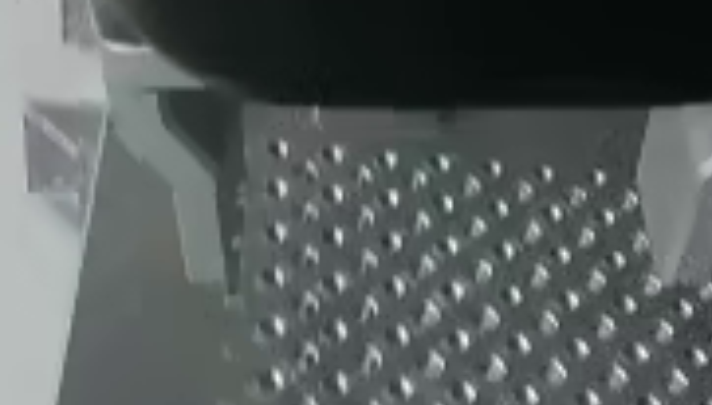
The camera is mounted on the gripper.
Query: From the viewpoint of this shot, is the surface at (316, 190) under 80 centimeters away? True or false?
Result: True
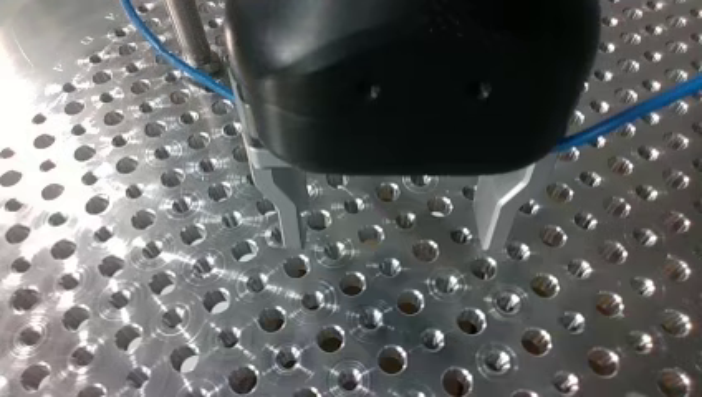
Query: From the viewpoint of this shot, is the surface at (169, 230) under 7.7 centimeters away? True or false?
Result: False
